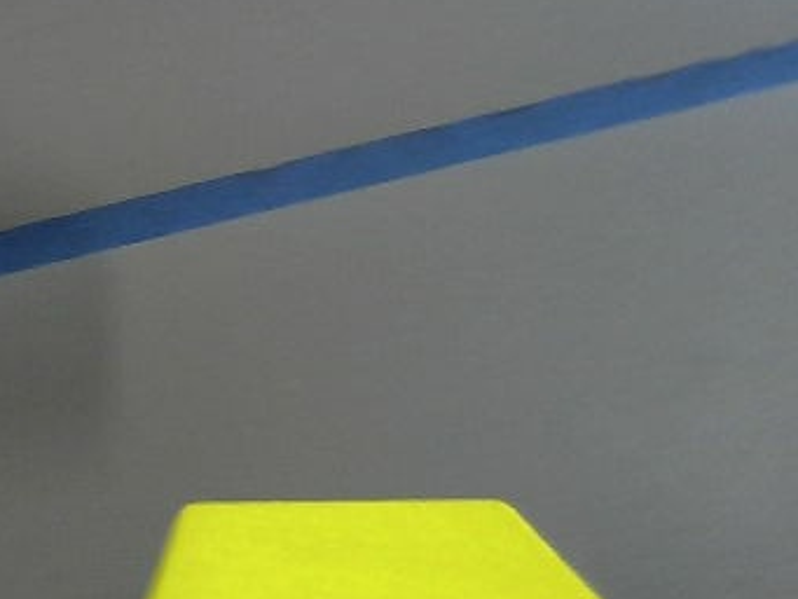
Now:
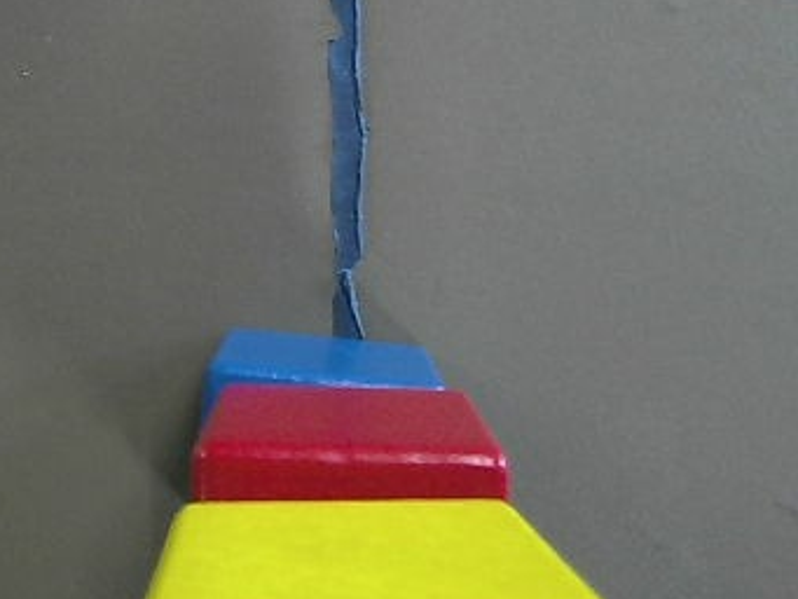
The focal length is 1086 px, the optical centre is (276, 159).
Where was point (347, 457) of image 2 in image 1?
out of view
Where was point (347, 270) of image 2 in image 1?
out of view
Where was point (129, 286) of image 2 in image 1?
out of view
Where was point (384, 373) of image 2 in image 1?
out of view
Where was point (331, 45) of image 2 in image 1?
out of view
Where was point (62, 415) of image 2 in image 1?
out of view
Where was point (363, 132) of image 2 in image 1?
out of view
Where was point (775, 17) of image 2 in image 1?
out of view
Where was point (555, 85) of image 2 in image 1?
out of view
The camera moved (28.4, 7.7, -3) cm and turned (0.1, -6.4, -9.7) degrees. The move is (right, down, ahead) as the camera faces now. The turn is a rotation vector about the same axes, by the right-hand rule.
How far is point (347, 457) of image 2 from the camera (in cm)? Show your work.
Same point in image 1: out of view, so can't triangulate
Estimated depth ≈ 17.9 cm
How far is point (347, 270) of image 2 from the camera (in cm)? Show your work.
Same point in image 1: out of view, so can't triangulate
Estimated depth ≈ 27.0 cm
